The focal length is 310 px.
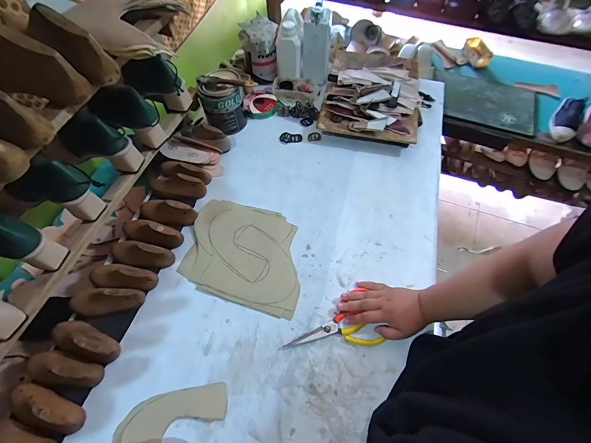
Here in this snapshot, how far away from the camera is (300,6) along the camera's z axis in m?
1.409

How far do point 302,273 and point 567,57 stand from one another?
1278mm

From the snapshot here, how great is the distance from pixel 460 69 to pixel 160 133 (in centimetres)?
117.3

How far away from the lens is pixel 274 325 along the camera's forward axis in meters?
0.609

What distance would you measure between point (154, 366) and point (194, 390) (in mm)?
89

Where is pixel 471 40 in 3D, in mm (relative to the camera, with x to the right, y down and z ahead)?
(708, -729, 1260)

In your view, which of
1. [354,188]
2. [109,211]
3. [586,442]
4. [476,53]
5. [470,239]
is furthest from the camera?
[470,239]

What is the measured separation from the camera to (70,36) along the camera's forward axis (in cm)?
45.1

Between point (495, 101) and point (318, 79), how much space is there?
669mm

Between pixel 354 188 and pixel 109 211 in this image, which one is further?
pixel 354 188

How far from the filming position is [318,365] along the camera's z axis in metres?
0.572

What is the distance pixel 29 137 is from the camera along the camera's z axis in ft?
1.363

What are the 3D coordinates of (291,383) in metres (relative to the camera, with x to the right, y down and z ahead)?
(-0.007, 0.290, 0.558)

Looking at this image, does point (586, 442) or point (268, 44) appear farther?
point (268, 44)

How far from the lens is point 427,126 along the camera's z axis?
2.885 ft

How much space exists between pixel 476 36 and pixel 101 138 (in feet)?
4.505

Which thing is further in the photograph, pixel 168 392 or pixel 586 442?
pixel 168 392

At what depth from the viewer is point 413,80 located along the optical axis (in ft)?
2.938

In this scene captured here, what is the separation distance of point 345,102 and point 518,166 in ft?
2.878

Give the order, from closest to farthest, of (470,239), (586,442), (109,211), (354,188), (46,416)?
(586,442) < (46,416) < (109,211) < (354,188) < (470,239)

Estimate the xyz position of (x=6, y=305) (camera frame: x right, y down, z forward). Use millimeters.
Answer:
(-454, 132, 492)

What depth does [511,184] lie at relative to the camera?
4.466 feet

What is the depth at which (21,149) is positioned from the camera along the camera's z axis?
16.16 inches
